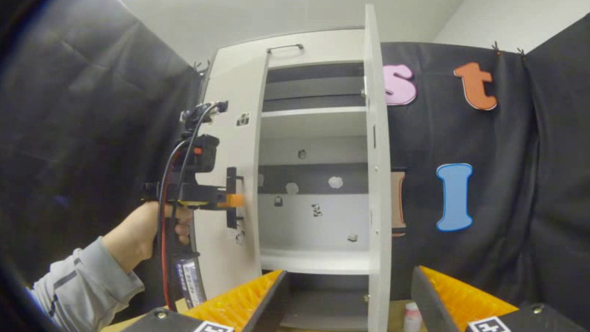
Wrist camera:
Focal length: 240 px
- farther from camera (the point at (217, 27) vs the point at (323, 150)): point at (217, 27)
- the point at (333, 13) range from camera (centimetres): 188.4
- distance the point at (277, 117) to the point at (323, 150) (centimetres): 29.5
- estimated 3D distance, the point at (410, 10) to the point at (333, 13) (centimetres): 78.2
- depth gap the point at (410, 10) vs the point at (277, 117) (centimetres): 108.6
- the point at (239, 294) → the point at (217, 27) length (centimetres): 269.9
